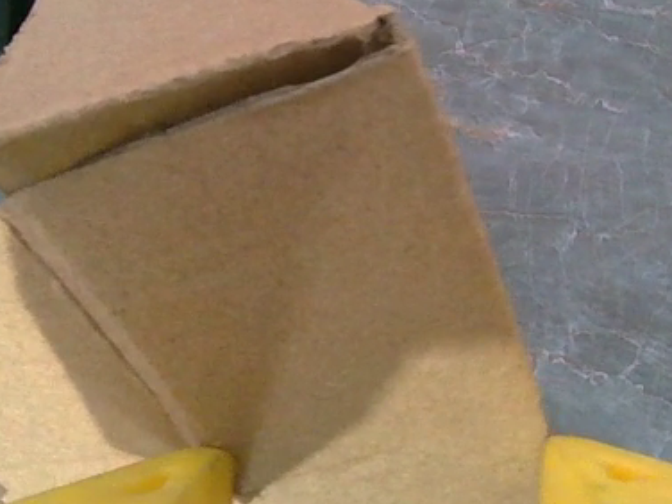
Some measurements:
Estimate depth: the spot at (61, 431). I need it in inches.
3.9 in
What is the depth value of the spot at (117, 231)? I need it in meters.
0.070 m
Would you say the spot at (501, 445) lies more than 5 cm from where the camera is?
yes
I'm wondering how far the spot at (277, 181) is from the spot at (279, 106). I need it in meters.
0.008 m
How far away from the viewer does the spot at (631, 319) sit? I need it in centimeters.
28.4 cm
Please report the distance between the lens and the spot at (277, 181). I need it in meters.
0.068 m
